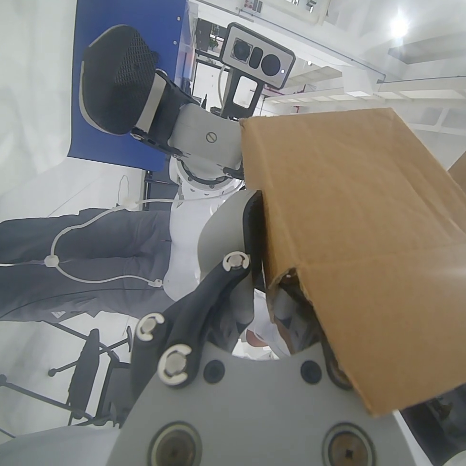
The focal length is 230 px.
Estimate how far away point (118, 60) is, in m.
0.120
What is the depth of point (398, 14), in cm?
424.6
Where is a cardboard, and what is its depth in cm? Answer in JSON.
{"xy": [414, 296], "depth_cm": 6.3}
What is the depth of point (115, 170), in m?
2.846
